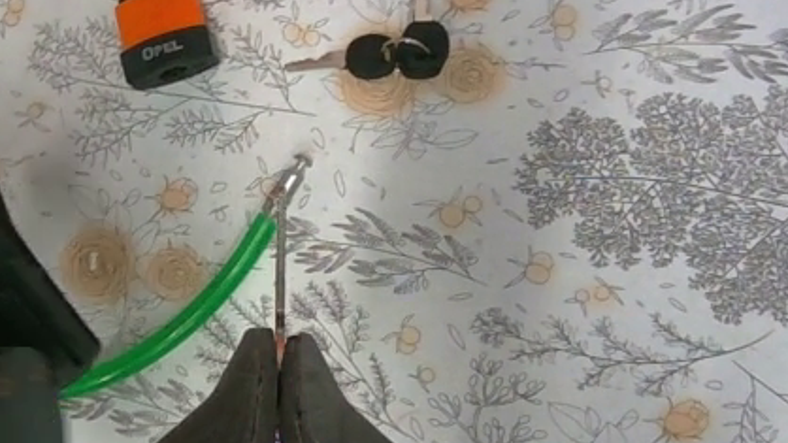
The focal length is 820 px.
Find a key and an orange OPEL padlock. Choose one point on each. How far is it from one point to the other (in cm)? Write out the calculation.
Key: at (364, 57), depth: about 38.9 cm
Orange OPEL padlock: at (164, 34), depth: about 39.0 cm
Difference in the image plane: about 9.6 cm
Depth difference = 39.0 - 38.9 = 0.1 cm
Distance = sqrt(difference in the image plane^2 + depth difference^2) = sqrt(9.6^2 + 0.1^2) = 9.6 cm
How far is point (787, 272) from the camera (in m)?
0.36
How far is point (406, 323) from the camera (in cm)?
38.9
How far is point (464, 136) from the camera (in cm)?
38.7
